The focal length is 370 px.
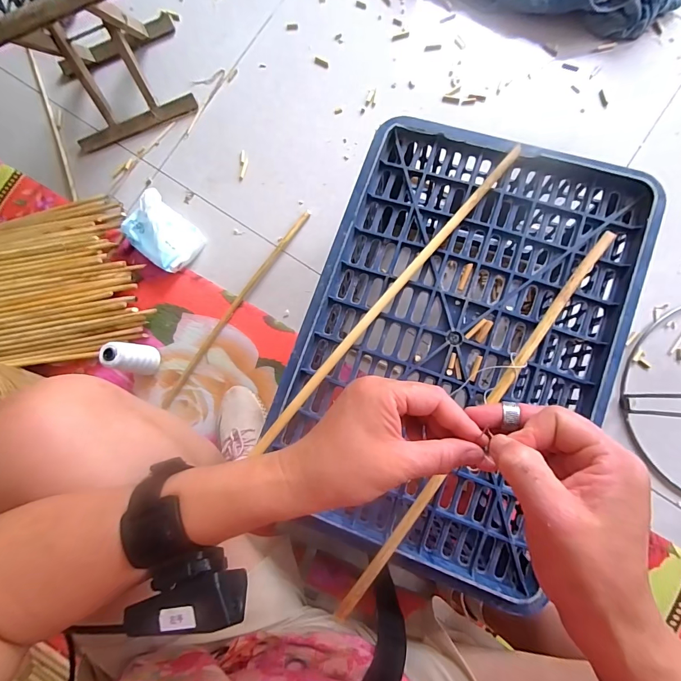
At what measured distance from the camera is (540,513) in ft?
0.583

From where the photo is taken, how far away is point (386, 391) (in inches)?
8.94

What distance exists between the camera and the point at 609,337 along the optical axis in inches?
15.04

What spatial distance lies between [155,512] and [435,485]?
0.844ft

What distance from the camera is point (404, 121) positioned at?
1.444 feet

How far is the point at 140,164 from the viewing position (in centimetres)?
80.0

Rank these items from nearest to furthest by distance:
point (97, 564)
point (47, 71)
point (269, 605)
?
point (97, 564) → point (269, 605) → point (47, 71)

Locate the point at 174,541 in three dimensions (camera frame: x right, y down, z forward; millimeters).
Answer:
(-99, 119, 217)

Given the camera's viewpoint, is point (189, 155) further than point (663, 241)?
Yes

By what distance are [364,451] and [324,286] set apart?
24.5cm

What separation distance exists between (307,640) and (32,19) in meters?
0.930

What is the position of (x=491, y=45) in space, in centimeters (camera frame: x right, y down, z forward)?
(31.0, -60.6, 75.1)

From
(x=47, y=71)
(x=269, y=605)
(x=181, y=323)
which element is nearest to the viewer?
(x=269, y=605)

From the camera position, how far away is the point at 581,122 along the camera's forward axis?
702mm

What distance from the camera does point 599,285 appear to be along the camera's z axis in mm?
402

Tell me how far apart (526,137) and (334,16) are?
0.494 metres

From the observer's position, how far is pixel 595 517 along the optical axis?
0.580ft

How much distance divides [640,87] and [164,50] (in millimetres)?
991

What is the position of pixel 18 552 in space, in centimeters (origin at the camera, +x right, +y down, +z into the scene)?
(-18.7, 12.3, 21.3)

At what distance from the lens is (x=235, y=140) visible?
776 millimetres

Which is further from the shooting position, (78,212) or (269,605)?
(78,212)

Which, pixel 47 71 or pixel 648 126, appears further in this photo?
pixel 47 71

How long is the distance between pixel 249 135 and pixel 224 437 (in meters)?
0.618
